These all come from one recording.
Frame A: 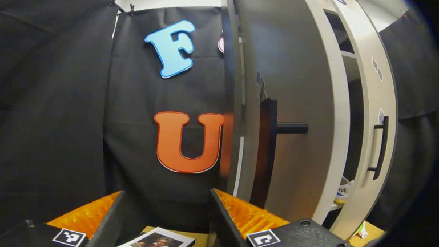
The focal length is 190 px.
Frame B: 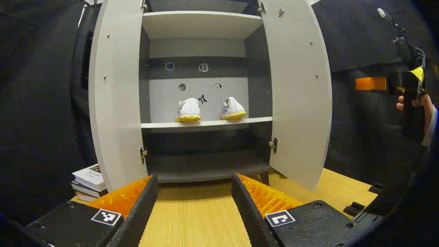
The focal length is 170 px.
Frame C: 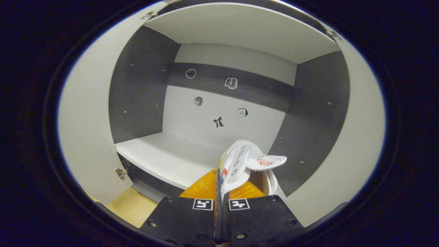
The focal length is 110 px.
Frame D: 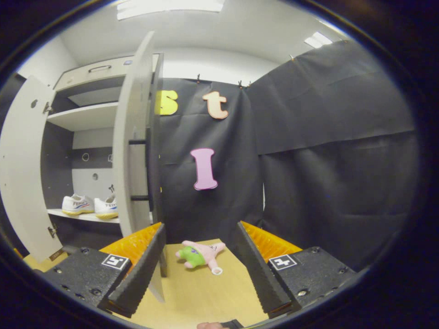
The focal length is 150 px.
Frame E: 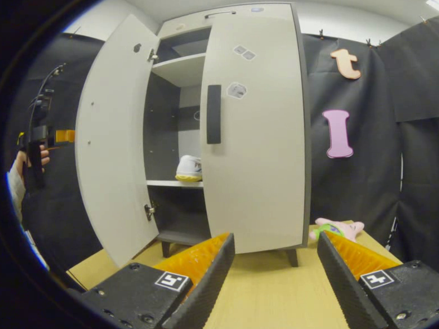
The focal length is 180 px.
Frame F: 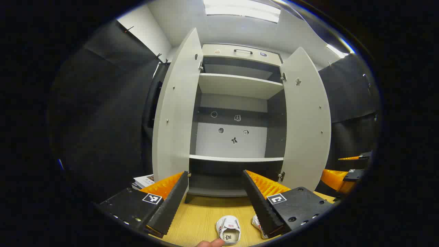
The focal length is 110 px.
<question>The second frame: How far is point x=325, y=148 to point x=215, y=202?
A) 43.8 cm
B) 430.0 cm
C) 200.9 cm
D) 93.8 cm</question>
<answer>A)</answer>
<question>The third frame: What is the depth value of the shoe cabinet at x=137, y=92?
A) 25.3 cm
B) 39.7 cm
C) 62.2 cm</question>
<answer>A)</answer>
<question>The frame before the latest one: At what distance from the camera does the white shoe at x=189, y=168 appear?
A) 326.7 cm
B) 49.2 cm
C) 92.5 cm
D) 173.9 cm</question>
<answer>B)</answer>
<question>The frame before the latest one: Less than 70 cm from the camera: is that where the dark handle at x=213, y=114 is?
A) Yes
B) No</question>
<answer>A)</answer>
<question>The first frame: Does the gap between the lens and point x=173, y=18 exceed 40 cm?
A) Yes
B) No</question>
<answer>A)</answer>
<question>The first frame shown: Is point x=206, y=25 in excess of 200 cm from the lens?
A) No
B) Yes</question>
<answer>A)</answer>
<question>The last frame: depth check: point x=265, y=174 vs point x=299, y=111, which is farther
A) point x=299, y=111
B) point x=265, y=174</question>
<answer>B)</answer>
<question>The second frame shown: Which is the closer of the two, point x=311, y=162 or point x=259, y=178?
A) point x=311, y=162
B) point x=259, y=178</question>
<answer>A)</answer>
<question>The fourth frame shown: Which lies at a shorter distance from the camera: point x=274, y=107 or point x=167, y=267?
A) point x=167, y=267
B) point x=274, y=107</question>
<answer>A)</answer>
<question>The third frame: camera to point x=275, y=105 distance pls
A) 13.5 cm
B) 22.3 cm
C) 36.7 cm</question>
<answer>C)</answer>
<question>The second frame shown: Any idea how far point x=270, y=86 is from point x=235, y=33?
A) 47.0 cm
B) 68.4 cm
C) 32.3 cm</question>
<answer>C)</answer>
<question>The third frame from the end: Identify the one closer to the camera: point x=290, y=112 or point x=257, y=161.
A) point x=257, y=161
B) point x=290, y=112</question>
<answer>B)</answer>
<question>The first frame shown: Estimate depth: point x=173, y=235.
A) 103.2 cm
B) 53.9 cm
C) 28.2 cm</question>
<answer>B)</answer>
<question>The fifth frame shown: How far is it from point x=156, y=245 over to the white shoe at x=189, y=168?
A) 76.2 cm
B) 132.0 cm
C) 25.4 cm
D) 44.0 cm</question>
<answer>D)</answer>
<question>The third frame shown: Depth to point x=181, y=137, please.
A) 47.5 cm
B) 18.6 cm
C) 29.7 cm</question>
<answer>A)</answer>
